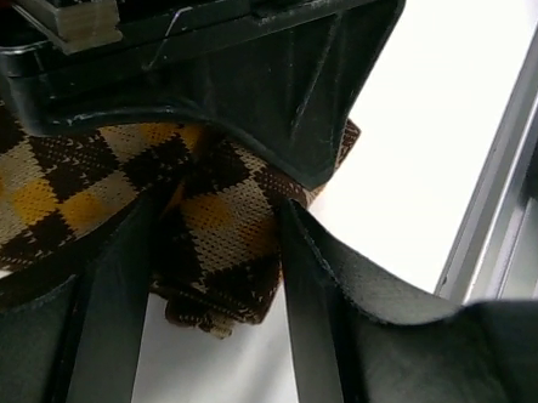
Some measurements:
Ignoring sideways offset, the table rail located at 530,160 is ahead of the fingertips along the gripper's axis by 0.086 meters.
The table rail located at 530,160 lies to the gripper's right.
